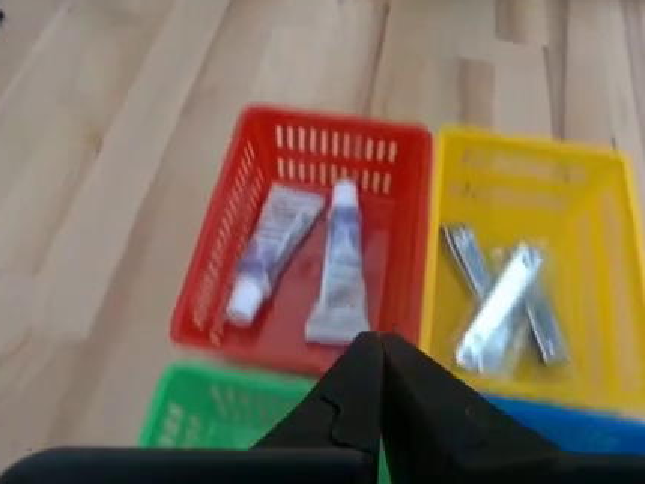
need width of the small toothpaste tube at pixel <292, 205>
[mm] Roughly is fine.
24 millimeters.
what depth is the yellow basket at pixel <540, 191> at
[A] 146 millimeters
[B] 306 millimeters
B
